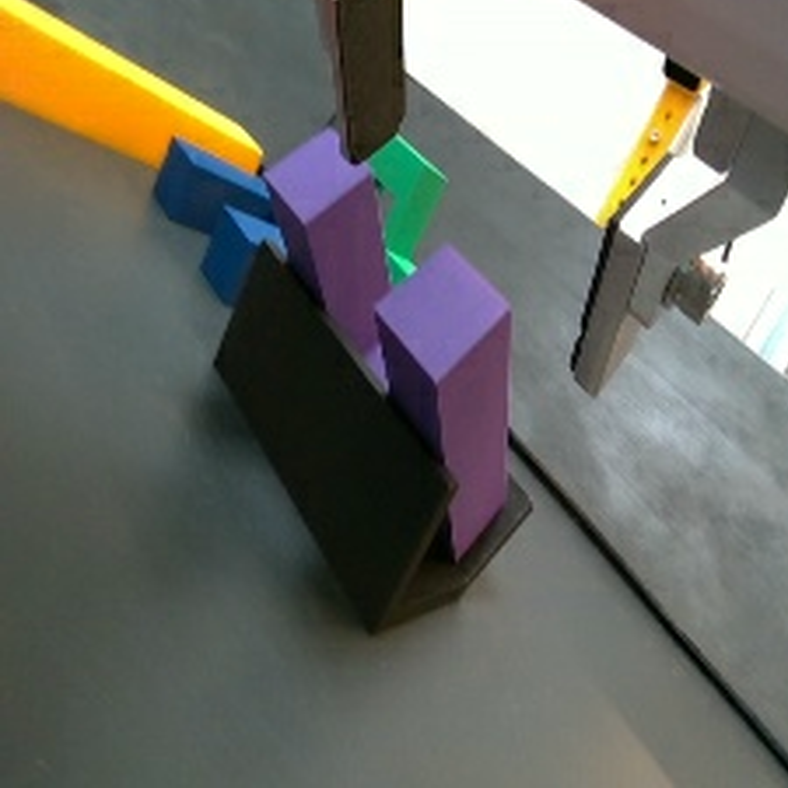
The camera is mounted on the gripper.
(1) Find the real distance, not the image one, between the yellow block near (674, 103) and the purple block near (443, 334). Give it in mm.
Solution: 484 mm
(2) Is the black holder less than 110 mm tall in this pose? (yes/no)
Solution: Yes
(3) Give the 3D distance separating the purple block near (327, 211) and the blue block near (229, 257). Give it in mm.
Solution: 121 mm
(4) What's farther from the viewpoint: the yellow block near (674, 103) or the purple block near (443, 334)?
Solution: The yellow block
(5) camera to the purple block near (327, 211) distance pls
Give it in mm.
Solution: 193 mm
